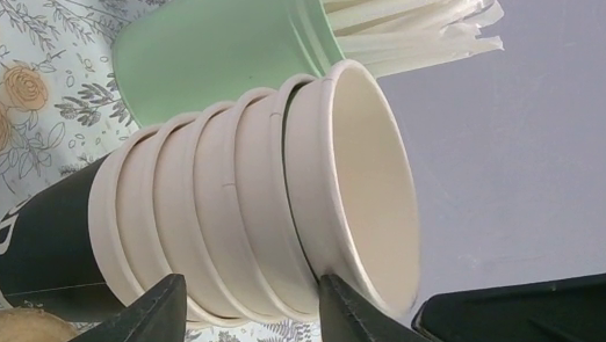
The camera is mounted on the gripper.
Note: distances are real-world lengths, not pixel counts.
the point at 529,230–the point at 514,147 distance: 0.09 metres.
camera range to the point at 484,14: 0.35 metres.
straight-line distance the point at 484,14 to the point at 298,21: 0.13 metres.
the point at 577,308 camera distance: 0.17 metres.
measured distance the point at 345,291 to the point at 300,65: 0.20 metres.
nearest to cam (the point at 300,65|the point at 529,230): The point at 300,65.
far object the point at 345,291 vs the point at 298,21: The point at 298,21.
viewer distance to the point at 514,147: 0.50 metres.
